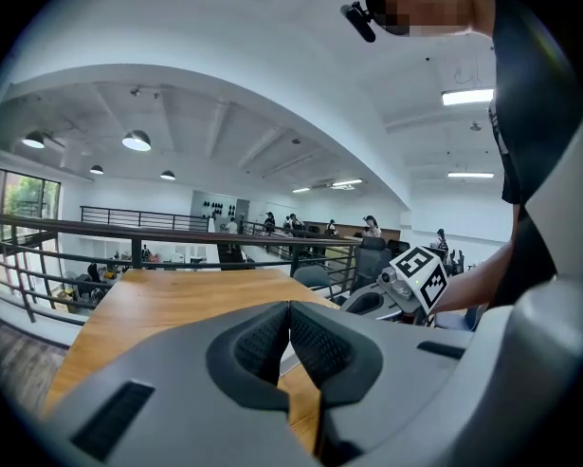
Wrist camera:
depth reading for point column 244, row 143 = 4.60 meters
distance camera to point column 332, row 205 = 6.58 meters
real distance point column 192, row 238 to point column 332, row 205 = 6.43 meters
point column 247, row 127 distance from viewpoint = 3.67 meters
